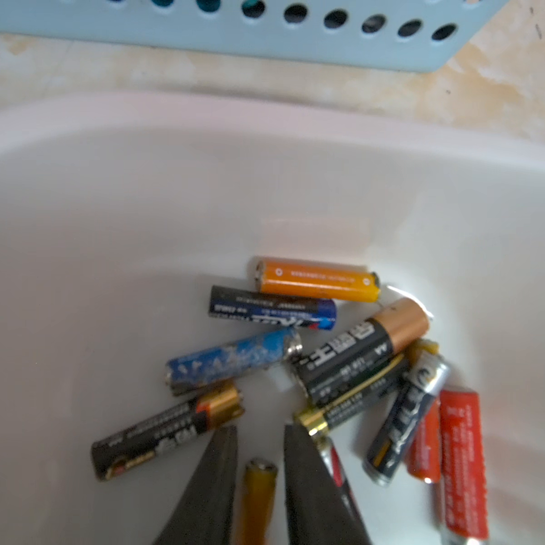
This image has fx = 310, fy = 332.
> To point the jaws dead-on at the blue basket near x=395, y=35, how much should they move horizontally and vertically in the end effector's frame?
To line the gripper up with the blue basket near x=395, y=35 in its own frame, it should move 2.0 inches to the right and 4.3 inches up.
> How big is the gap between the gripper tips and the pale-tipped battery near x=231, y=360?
The pale-tipped battery near x=231, y=360 is located 1.0 inches from the end effector's fingertips.
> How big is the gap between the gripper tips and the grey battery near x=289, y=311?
The grey battery near x=289, y=311 is located 1.5 inches from the end effector's fingertips.
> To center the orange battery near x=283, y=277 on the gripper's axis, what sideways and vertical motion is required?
To line the gripper up with the orange battery near x=283, y=277 in its own frame, it should move 0.3 inches to the right and 1.5 inches up.
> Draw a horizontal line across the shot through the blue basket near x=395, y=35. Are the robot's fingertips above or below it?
The robot's fingertips appear below the blue basket near x=395, y=35 in the shot.
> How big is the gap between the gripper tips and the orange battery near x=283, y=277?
The orange battery near x=283, y=277 is located 1.9 inches from the end effector's fingertips.
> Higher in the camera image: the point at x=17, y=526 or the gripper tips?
In the camera image, the gripper tips appear higher than the point at x=17, y=526.
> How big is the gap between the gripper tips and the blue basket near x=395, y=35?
The blue basket near x=395, y=35 is located 5.6 inches from the end effector's fingertips.
